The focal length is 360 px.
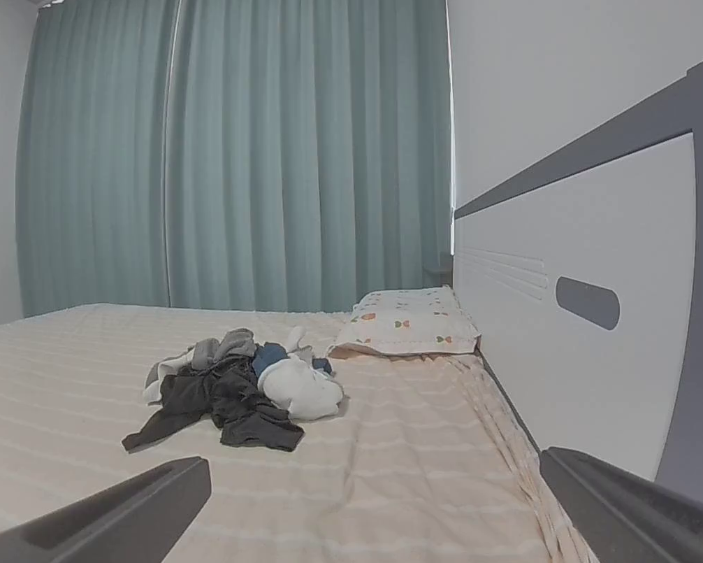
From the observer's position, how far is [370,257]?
198.7 centimetres

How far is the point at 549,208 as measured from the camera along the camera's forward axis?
0.470 m

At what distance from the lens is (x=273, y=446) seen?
0.568 m

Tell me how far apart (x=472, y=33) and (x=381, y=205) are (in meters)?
1.028

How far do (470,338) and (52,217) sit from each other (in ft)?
9.913

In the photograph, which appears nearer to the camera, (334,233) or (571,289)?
(571,289)

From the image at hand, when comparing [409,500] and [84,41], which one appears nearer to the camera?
[409,500]

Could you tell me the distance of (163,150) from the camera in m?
2.078

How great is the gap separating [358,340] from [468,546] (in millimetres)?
711

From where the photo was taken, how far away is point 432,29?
175.1cm

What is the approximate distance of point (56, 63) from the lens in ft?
7.038

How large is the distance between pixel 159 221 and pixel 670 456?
97.67 inches

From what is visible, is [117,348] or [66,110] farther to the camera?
[66,110]

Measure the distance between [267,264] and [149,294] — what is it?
87.4 centimetres

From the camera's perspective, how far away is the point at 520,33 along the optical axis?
0.560 metres

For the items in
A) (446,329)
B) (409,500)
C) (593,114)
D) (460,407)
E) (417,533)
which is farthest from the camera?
(446,329)

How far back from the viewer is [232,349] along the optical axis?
0.755 meters

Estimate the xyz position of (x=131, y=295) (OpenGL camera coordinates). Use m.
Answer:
(-1.496, -0.096, -2.245)

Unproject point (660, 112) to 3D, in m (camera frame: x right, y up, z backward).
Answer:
(0.242, 0.133, -0.212)

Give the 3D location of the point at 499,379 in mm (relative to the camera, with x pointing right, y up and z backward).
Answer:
(318, -212, -733)

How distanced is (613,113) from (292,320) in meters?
1.387

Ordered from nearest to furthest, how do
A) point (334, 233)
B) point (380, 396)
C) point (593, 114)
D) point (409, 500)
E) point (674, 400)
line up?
point (674, 400), point (593, 114), point (409, 500), point (380, 396), point (334, 233)

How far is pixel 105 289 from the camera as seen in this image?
228.0cm
